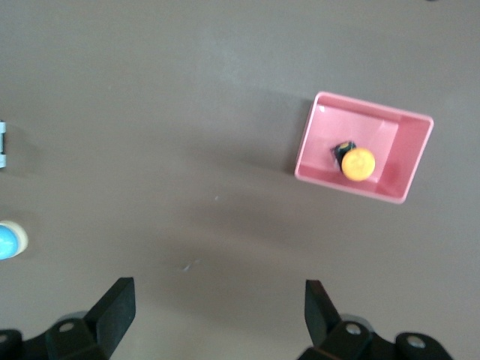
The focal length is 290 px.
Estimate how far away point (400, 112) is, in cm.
34.7
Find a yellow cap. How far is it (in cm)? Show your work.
Position in the image: (358, 160)
Opposite edges: (341, 164), (374, 164)
Size in pixels = 374 − 341 = 33 px
Real size ≈ 3.9 cm
Depth = focal length × real size / size in pixels = 290 × 3.9 / 33 = 34.3 cm
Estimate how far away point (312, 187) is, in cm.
44.1
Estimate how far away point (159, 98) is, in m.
0.43
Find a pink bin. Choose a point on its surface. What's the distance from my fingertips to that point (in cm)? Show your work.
Where the fingertips would meet: pixel (222, 286), depth ≈ 16.4 cm
Pink bin: pixel (395, 134), depth ≈ 41.3 cm
Forward = object depth − fingertip depth = 41.3 − 16.4 = 24.9 cm
Right of the fingertips ≈ 23.1 cm
Down from the fingertips ≈ -12.6 cm
Total distance = √(forward² + right² + down²) = √(24.9² + 23.1² + (-12.6)²) = 36.2 cm
